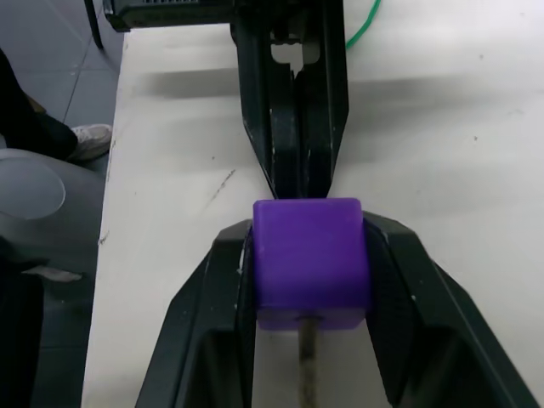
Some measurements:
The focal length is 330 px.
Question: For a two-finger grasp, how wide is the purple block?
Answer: 2.6 cm

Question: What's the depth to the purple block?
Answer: 8.1 cm

